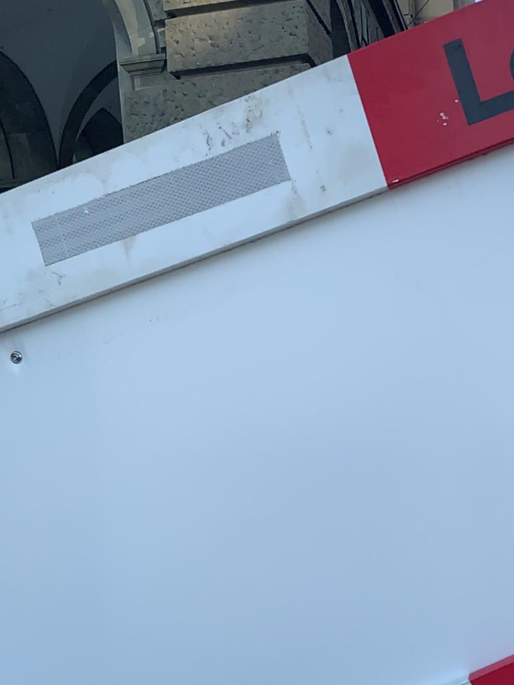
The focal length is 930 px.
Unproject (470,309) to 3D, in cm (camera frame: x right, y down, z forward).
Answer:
(23, -4, 99)

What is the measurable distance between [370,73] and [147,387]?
0.43 metres

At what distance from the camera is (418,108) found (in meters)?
0.98

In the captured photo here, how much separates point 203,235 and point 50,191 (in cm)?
20

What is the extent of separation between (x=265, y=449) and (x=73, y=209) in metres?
0.35

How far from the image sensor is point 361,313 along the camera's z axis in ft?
3.34

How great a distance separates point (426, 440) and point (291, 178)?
1.06 feet

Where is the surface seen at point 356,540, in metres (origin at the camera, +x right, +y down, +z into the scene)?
(0.11, 0.22, 1.02)

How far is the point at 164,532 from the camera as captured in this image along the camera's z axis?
3.55 ft

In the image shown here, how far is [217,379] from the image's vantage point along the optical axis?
1.06m

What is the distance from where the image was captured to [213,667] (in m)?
1.07

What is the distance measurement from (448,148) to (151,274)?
36 centimetres

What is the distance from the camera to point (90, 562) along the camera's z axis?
3.63ft

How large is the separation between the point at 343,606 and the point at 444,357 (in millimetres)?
300

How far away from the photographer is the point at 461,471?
3.24 ft

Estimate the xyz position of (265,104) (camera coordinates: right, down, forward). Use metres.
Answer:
(0.01, -0.26, 1.03)

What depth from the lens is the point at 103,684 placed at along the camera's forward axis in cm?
111

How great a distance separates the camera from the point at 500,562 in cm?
98
